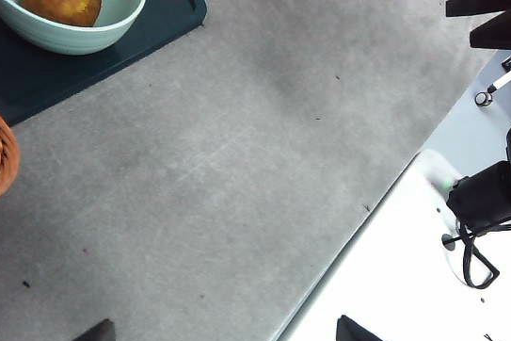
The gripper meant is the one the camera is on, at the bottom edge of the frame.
offset to the bowl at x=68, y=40, gripper frame (millimeters): left by 115, then up by 88, then forward by 229
offset to the golden-brown fruit, gripper frame (millimeters): left by 113, then up by 105, then forward by 256
